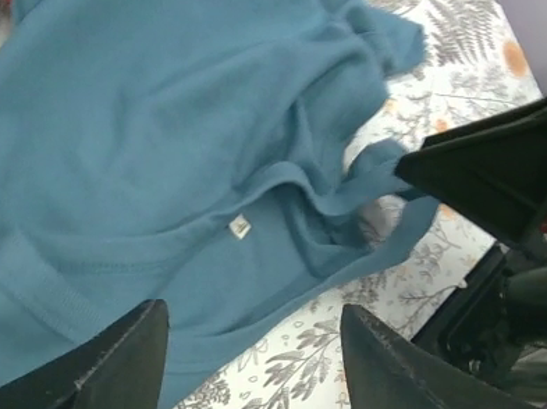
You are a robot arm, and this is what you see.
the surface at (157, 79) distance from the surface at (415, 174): 0.15 meters
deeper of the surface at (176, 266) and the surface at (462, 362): The surface at (462, 362)
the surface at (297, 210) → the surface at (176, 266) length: 0.09 meters
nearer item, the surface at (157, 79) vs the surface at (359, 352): The surface at (359, 352)
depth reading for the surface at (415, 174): 0.30 meters
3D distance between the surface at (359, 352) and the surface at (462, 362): 0.33 meters
